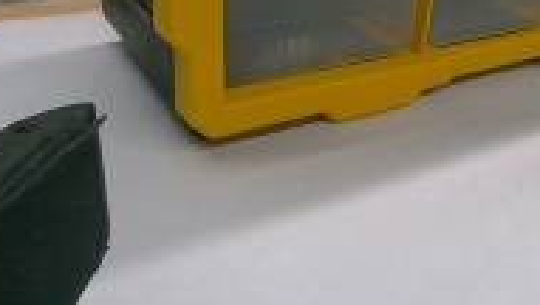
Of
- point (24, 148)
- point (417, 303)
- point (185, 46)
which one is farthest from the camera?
point (185, 46)

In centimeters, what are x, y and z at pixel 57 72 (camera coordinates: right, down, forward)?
(-11.8, -4.6, 35.3)

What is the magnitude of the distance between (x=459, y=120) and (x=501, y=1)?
0.087 metres

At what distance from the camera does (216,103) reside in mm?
270

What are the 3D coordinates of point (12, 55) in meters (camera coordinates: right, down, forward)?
(-0.150, -0.058, 0.371)

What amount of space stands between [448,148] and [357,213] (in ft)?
0.239

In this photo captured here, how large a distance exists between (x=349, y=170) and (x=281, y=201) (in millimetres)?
38

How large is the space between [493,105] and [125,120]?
19.6 cm

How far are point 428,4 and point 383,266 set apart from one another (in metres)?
0.153

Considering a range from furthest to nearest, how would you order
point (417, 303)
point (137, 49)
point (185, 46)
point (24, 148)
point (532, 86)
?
point (532, 86) → point (137, 49) → point (185, 46) → point (417, 303) → point (24, 148)

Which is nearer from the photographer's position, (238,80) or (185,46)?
(185,46)

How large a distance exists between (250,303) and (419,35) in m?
0.179

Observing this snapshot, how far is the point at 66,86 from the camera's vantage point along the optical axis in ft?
1.107

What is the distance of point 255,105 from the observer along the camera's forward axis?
11.09 inches

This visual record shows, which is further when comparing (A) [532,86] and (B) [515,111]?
(A) [532,86]

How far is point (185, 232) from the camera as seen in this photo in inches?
9.40

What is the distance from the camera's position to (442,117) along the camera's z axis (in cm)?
32.0

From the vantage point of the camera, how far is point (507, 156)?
0.289 meters

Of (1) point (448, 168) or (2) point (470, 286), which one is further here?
(1) point (448, 168)

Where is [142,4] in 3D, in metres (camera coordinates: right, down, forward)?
(-0.059, -0.070, 0.290)

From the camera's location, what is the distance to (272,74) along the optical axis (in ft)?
0.960

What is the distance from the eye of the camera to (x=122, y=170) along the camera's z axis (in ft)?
0.894

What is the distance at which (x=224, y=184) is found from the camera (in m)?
0.264
